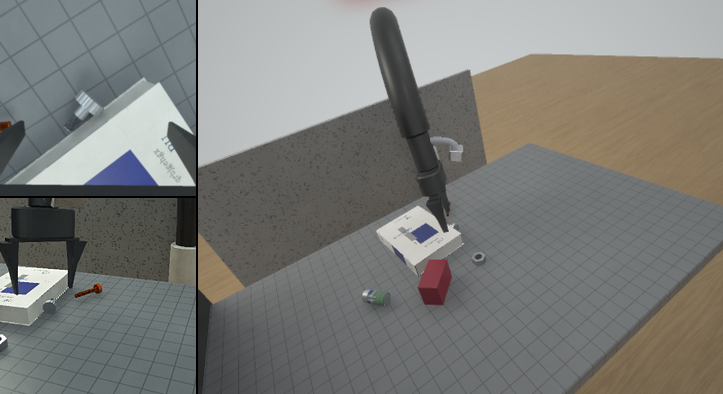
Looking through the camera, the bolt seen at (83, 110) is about 170mm away.
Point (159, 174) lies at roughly 174mm from the camera.
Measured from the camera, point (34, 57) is 173mm away.
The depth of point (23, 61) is 172mm.
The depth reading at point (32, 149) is 188mm.
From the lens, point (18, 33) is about 168mm away.
